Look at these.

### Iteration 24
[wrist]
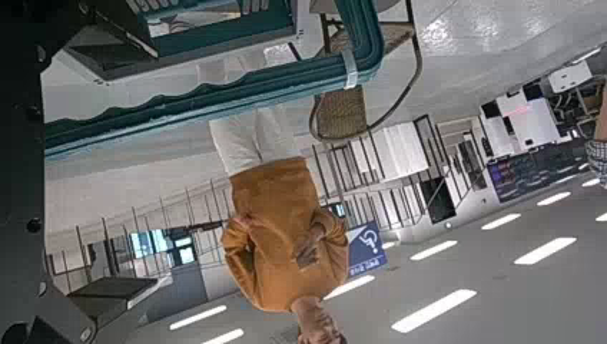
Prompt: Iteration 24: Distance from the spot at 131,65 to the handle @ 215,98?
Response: 20.6 cm

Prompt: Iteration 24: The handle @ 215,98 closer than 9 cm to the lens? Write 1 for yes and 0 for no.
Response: 0


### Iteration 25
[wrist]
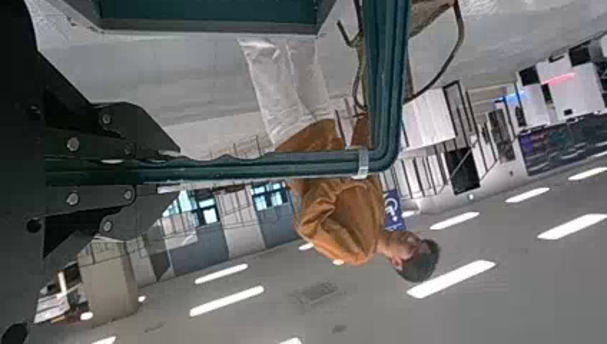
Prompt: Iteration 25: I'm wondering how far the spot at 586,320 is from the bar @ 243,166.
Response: 330.1 cm

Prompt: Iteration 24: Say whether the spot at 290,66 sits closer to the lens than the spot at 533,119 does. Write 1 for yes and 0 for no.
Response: 1


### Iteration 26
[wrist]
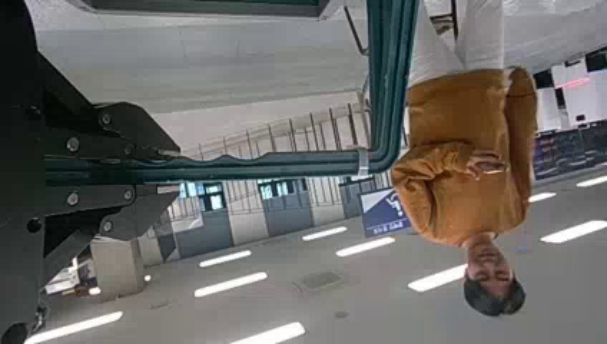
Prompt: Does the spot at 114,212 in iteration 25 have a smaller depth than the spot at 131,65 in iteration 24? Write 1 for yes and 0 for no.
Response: 1

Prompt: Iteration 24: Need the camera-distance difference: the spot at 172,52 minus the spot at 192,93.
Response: 15.6 cm

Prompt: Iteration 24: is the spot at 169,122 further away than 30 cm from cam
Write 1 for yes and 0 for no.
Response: 0

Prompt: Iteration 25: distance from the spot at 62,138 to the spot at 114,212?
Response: 5.0 cm

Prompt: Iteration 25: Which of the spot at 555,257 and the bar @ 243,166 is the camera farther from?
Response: the spot at 555,257

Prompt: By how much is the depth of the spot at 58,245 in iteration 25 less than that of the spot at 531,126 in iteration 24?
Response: 505.2 cm

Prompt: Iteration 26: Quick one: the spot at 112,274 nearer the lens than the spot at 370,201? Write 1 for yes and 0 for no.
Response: 0

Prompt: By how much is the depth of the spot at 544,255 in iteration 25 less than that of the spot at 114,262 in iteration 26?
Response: 214.2 cm

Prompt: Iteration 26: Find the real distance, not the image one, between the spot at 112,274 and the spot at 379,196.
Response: 506.0 cm

